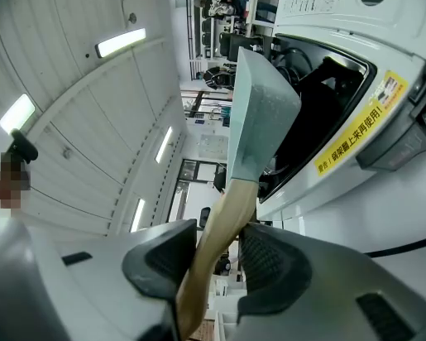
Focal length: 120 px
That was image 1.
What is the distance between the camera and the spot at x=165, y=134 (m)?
about 3.30 m
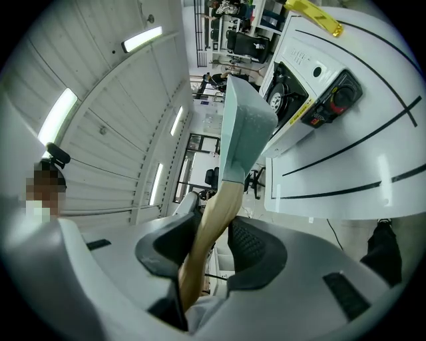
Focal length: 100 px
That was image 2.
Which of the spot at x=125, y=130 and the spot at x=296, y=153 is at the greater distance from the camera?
the spot at x=125, y=130
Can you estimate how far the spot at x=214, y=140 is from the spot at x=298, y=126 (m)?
about 4.59 m
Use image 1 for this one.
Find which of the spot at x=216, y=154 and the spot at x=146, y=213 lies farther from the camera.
the spot at x=216, y=154
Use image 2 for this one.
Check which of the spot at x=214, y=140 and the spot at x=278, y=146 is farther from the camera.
the spot at x=214, y=140
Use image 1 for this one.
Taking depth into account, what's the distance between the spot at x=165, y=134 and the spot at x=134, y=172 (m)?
about 1.37 m
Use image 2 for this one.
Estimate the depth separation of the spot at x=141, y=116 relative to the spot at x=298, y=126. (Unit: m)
about 1.74 m
